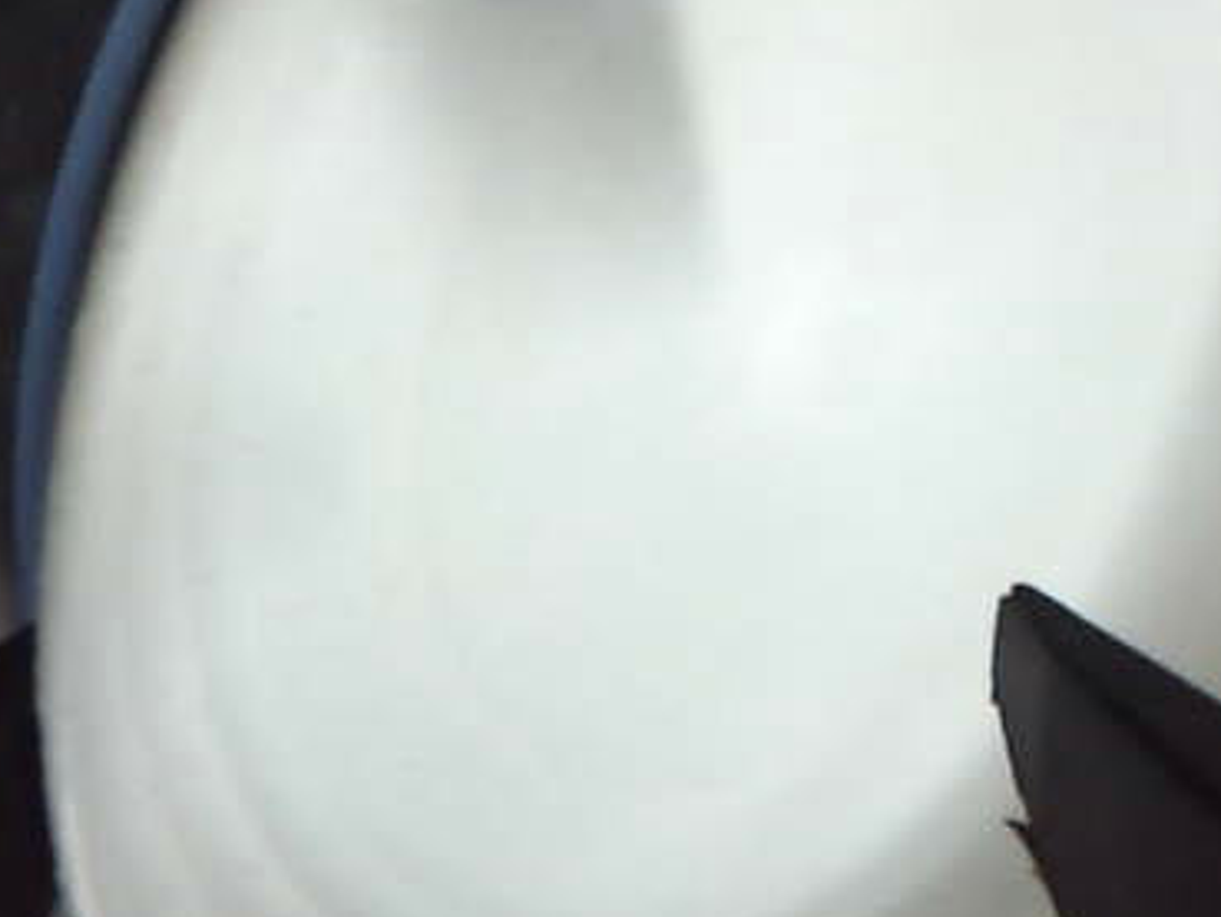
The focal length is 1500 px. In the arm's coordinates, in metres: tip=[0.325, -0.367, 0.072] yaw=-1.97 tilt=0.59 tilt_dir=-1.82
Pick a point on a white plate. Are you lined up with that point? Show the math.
White plate: pixel (795, 312)
Spot straight below the gripper: (397, 510)
Offset right in the image ≈ 0.054 m
Offset up in the image ≈ 0.011 m
Image right, in the arm's axes = (cos(yaw), sin(yaw)) = (cos(-1.97), sin(-1.97)) = (-0.389, -0.921)
Image up, in the arm's axes = (-sin(yaw), cos(yaw)) = (0.921, -0.389)
Move = offset right × image right + offset up × image up = 0.054 × (-0.389, -0.921) + 0.011 × (0.921, -0.389) = (-0.011, -0.054) m
Goal = tip + move = (0.325, -0.367) + (-0.011, -0.054) = (0.314, -0.421) m
Length of the move = √((-0.011)² + (-0.054)²) = 0.055 m
Lined up (within 0.02 m)? 0.055 ≥ 0.02, so no
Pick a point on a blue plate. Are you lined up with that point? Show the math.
Blue plate: pixel (114, 77)
Spot straight below the gripper: (397, 510)
Offset right in the image ≈ -0.020 m
Offset up in the image ≈ 0.043 m
Image right, in the arm's axes = (cos(yaw), sin(yaw)) = (cos(-1.97), sin(-1.97)) = (-0.389, -0.921)
Image up, in the arm's axes = (-sin(yaw), cos(yaw)) = (0.921, -0.389)
Move = offset right × image right + offset up × image up = -0.020 × (-0.389, -0.921) + 0.043 × (0.921, -0.389) = (0.047, 0.002) m
Goal = tip + move = (0.325, -0.367) + (0.047, 0.002) = (0.372, -0.365) m
Length of the move = √(0.047² + 0.002²) = 0.047 m
Lined up (within 0.02 m)? 0.047 ≥ 0.02, so no
